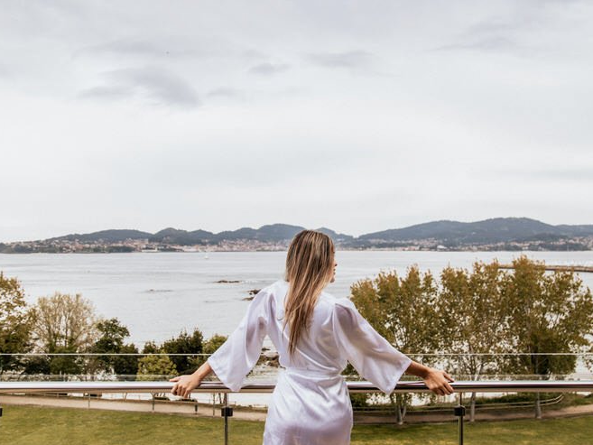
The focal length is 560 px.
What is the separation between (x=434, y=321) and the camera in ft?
125

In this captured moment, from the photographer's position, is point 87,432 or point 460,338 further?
point 460,338

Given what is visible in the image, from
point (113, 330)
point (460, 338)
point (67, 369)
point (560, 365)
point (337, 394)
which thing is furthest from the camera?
point (113, 330)

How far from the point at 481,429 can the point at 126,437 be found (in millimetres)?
1994

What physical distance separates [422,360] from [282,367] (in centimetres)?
1002

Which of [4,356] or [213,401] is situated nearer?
[213,401]

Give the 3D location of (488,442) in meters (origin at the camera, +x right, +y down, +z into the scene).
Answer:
(1.02, 1.17, 2.94)

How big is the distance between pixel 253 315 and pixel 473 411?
4.76ft

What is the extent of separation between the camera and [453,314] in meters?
38.6

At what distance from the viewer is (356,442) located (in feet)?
9.67

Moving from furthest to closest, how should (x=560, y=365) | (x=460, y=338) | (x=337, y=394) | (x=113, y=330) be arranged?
1. (x=113, y=330)
2. (x=460, y=338)
3. (x=560, y=365)
4. (x=337, y=394)

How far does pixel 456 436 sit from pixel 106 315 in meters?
66.5

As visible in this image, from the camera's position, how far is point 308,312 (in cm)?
189

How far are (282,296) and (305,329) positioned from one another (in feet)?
0.51

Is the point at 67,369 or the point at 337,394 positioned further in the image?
the point at 67,369

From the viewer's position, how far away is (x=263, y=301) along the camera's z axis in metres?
2.02

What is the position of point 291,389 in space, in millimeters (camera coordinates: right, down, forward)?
(-14, 581, 1952)

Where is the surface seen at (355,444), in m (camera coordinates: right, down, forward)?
(0.31, 1.17, 2.94)

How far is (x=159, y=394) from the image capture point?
274 cm

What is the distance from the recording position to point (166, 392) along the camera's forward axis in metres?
2.55

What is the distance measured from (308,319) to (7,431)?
202 centimetres

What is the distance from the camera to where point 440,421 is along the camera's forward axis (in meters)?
2.90

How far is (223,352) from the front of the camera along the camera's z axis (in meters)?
2.20
